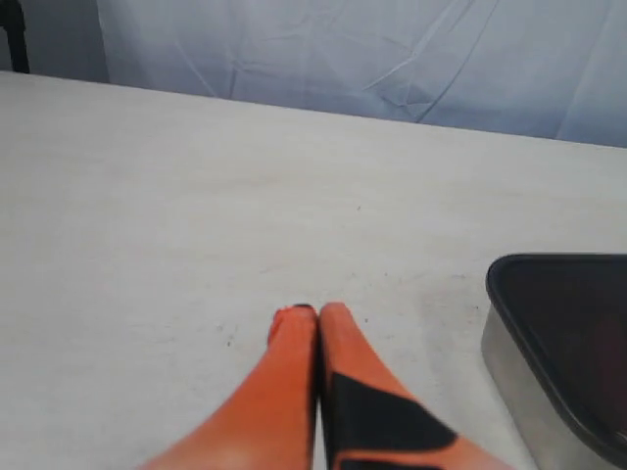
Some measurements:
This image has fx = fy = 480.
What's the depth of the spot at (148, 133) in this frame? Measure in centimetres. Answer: It's about 55.9cm away.
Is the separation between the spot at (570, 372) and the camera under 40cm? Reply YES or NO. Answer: YES
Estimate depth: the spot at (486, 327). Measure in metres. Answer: 0.345m.
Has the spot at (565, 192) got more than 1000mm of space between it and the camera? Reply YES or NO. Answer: NO
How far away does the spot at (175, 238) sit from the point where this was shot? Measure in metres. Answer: I'd say 0.413m.
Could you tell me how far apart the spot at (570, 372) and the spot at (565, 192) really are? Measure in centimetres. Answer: About 35.8cm apart.
